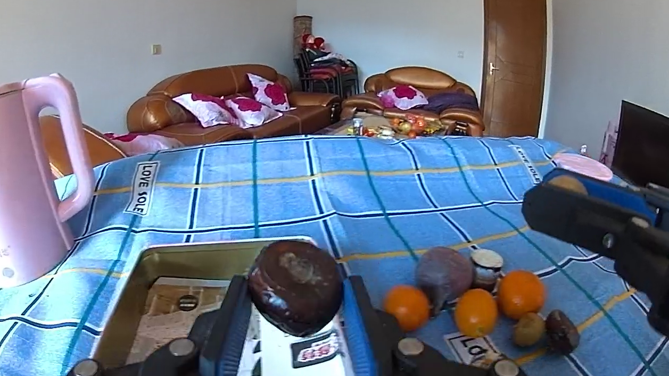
Suppose the robot is aiming for the pink electric kettle but is positioned above the dark brown round fruit at pixel (295, 280) by mistake. To fix this, should it move left or right? -> left
Listing them right to left as the camera sees them, which should I name first, the pink electric kettle or the dark brown round fruit at pixel (295, 280)? -> the dark brown round fruit
Would the dark brown round fruit at pixel (295, 280) need a longer hook than the pink electric kettle to pull it in to the camera? -> no
